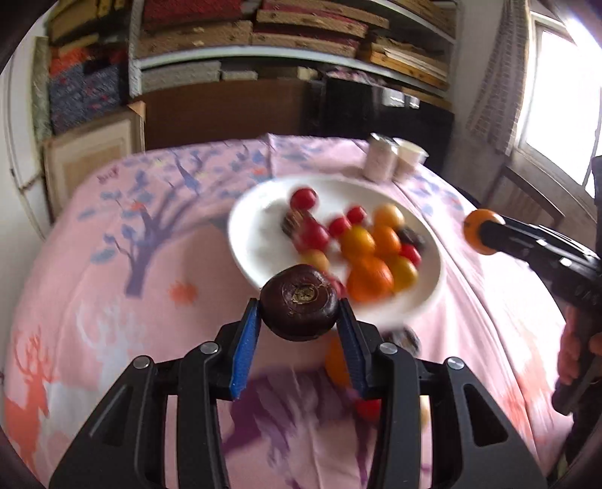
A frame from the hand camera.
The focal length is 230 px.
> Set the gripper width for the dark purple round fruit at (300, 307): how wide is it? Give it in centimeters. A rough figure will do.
4 cm.
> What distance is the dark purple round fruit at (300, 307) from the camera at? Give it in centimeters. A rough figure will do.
11 cm.
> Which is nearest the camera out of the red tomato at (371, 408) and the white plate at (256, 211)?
The red tomato.
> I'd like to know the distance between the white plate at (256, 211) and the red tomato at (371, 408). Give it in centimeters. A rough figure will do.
25 cm.
